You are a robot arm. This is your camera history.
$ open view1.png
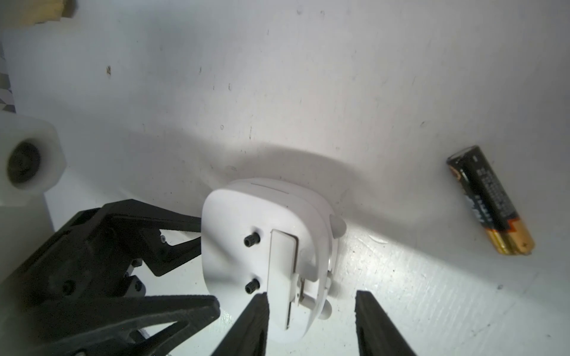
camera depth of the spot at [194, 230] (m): 0.165
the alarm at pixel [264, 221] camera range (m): 0.112
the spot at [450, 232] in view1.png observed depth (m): 0.108
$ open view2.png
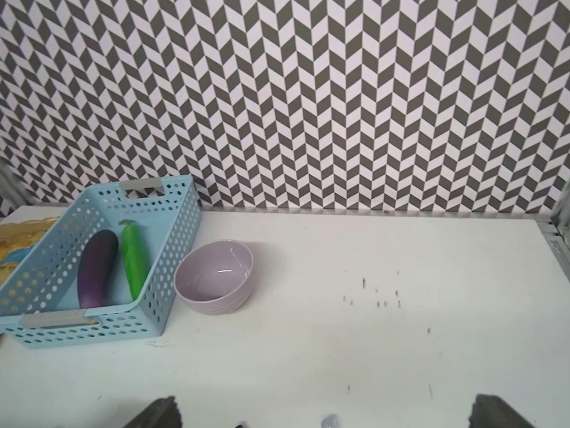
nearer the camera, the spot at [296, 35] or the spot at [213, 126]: spot at [296, 35]
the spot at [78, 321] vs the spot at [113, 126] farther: spot at [113, 126]
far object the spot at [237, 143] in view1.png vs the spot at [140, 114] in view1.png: spot at [140, 114] in view1.png
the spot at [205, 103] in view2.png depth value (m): 0.540
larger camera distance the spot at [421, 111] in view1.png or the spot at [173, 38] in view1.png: spot at [173, 38] in view1.png
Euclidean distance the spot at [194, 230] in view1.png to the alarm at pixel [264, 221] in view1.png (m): 0.085
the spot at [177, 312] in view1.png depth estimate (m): 0.109
